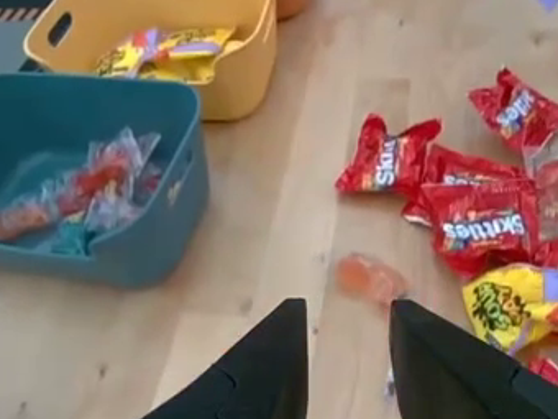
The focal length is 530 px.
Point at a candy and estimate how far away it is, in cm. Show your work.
Pixel: (525, 117)
Edges: (493, 86), (549, 137)
Size in pixels = sqrt((549 - 493)**2 + (137 - 86)**2) = 76 px
Physical size ~ 5.9 cm
Distance = focal length * physical size / size in pixels = 530 * 5.9 / 76 = 41.1 cm
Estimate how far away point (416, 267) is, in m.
0.360
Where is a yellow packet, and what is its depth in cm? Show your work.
Pixel: (525, 303)
Edges: (513, 265), (541, 337)
Size in pixels = sqrt((541 - 513)**2 + (337 - 265)**2) = 77 px
Physical size ~ 4.5 cm
Distance = focal length * physical size / size in pixels = 530 * 4.5 / 77 = 31.0 cm
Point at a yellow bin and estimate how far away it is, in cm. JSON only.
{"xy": [117, 0], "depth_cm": 51.6}
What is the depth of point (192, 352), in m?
0.339
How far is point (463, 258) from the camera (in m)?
0.341
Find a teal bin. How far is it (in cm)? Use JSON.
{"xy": [30, 119], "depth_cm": 43.5}
